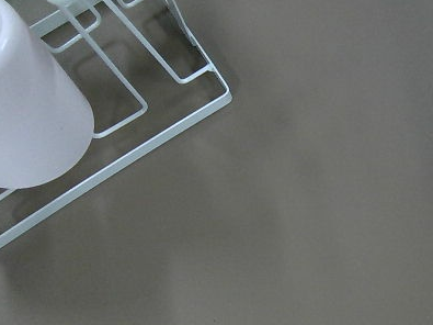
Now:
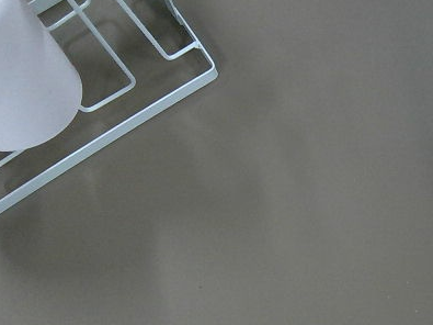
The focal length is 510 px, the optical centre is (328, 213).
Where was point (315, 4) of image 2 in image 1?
[332, 25]
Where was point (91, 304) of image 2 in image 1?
out of view
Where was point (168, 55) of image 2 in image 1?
[180, 79]
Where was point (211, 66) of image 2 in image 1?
[225, 90]
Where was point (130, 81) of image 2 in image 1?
[142, 106]
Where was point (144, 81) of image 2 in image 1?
[156, 105]
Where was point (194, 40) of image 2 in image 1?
[208, 62]
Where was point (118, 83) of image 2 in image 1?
[130, 108]
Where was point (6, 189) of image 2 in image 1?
[14, 217]
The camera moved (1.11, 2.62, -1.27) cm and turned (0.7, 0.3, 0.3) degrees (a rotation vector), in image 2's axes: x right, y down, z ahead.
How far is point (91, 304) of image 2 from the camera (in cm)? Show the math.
Same point in image 1: out of view, so can't triangulate
Depth by eye: about 35.7 cm
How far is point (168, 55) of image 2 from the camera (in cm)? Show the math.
Same point in image 1: (180, 79)
Lens distortion: small
Corrected for the turn = (180, 79) rotated by (-0.7, -0.3, -0.3) degrees = (177, 86)
Parallax in y = 86 - 55 = 31 px
Pixels from centre = 86 - 213 = -127 px
Depth = (focal length * move down - pixels from centre * move ahead) / parallax = (510 * 2.62 - (-127) * (-1.27)) / 31 = (1336.2 - 161.29) / 31 = 1174.91 / 31 = 37.9 cm
